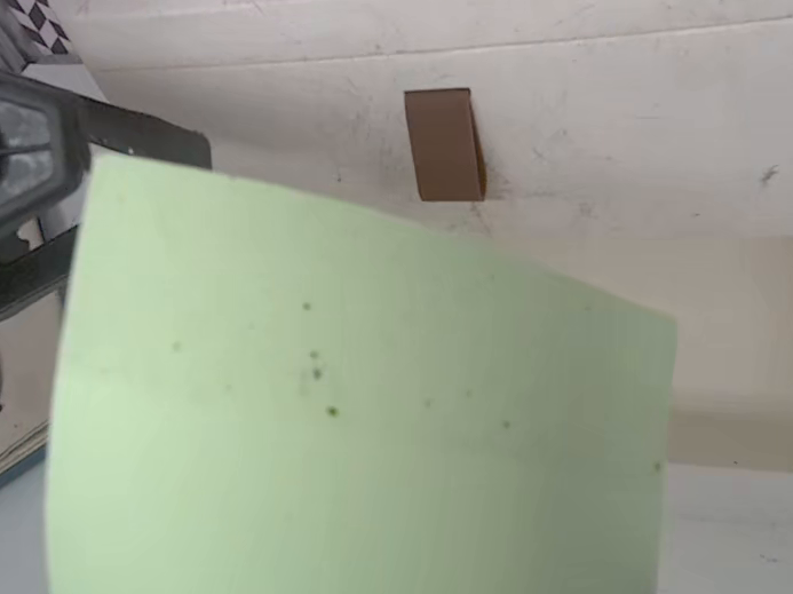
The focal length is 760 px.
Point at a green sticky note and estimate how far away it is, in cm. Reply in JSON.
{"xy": [355, 435], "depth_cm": 6.2}
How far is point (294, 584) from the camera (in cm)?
6.3
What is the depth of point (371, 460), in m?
0.063
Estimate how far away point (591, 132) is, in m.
0.220
